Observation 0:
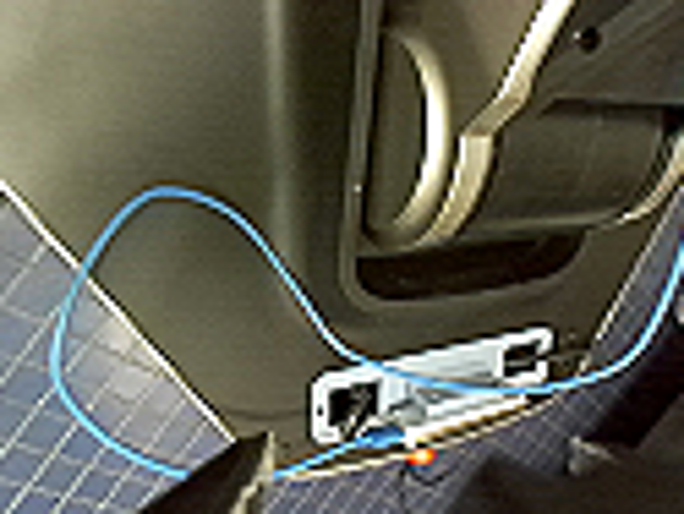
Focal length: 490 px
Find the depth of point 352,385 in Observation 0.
13.2 in.

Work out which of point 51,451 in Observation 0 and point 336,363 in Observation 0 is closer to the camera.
Point 336,363 in Observation 0.

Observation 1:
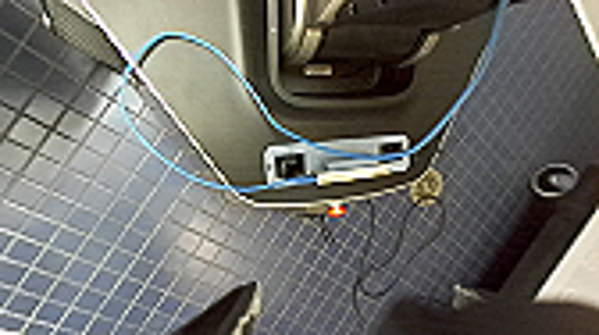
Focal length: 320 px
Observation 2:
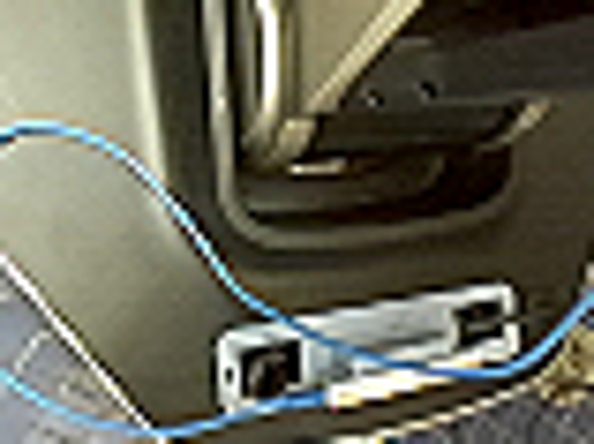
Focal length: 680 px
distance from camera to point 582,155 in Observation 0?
9.8 in.

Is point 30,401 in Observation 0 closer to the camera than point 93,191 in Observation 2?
No.

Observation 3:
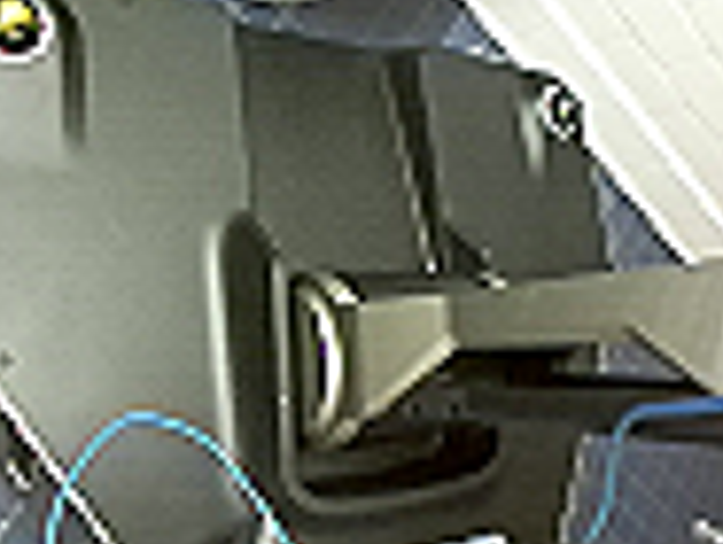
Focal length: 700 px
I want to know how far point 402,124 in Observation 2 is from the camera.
14.5 in.

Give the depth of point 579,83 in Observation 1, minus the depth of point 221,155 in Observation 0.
35.3 in.

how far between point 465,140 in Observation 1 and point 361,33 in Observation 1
32.4 in.

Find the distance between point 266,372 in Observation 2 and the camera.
16.0 in.

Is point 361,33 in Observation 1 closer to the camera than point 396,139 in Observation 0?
No.

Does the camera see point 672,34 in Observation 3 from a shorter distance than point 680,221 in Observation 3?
Yes.

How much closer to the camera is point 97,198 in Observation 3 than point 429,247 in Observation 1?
22.9 in.

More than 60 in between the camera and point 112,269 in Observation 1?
No.

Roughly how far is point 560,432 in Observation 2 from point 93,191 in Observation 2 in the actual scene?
34.1 in.

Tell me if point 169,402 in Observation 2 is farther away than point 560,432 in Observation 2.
No.

